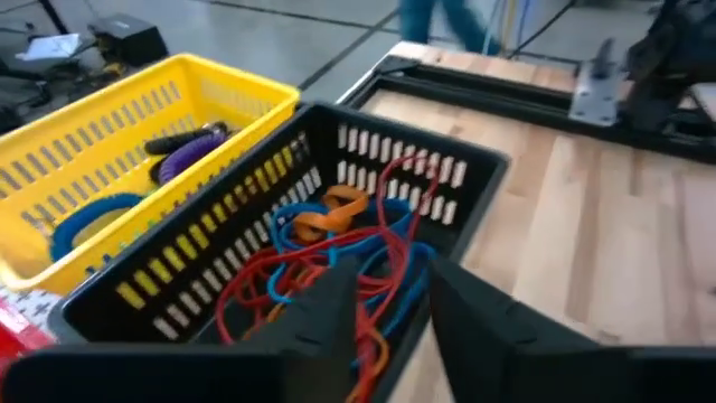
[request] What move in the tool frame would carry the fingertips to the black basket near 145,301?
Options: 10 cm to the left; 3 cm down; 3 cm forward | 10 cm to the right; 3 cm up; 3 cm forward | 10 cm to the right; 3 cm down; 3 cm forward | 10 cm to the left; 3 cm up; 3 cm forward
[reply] 10 cm to the left; 3 cm down; 3 cm forward
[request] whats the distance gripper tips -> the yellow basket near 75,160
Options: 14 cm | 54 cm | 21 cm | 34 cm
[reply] 21 cm
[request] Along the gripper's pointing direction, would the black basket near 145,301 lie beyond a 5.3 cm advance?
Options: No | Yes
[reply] No
